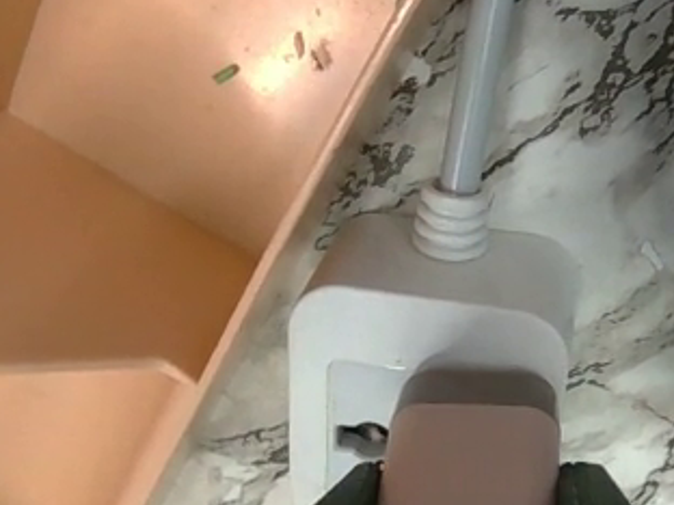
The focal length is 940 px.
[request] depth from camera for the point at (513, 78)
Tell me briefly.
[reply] Roughly 6.5 inches.
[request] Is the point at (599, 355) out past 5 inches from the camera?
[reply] Yes
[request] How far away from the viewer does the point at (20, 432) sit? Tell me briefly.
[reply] Roughly 7.8 inches from the viewpoint.
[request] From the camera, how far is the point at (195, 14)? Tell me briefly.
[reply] Roughly 6.9 inches.
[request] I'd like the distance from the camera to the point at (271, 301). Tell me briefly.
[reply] About 7.7 inches.
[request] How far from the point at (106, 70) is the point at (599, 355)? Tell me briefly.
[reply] Around 4.2 inches.
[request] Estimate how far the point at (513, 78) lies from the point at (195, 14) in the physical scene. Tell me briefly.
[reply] My estimate is 2.2 inches.
